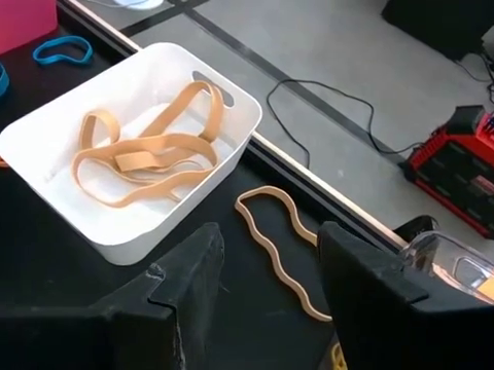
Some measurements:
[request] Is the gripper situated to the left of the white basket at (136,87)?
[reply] no
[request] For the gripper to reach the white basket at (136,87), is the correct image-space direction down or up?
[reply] up
